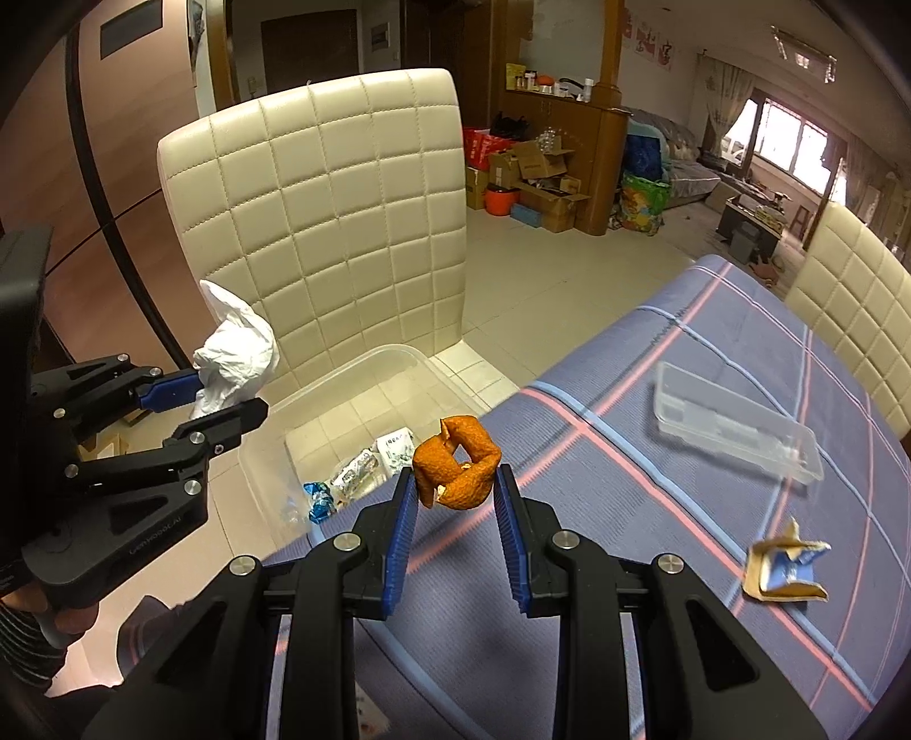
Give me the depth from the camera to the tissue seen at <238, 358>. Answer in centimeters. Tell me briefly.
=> 13.9 cm, roughly.
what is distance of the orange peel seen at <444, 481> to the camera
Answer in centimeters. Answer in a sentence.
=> It's roughly 11.1 cm from the lens.
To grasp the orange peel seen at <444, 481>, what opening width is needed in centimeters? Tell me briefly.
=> 3.0 cm wide.
